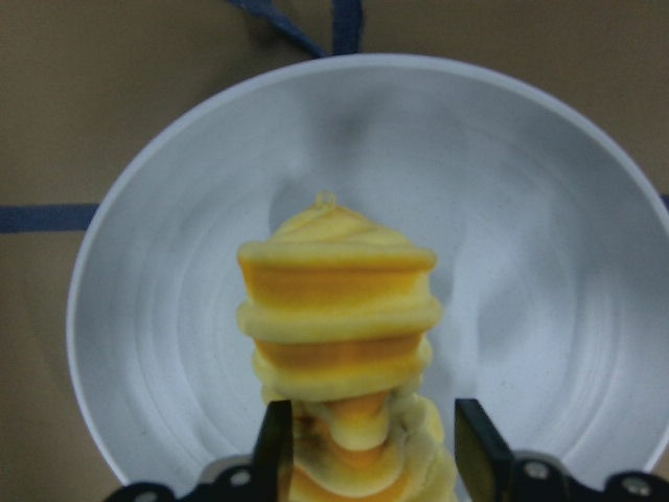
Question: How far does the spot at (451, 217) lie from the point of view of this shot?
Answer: 6.4 in

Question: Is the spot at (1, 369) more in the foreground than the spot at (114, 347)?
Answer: no

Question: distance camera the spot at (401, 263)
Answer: 5.2 in

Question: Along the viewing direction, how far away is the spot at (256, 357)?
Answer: 5.6 in

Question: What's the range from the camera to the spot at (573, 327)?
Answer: 6.8 in

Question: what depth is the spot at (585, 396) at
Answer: 6.9 in

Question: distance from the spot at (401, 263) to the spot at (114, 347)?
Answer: 4.2 in

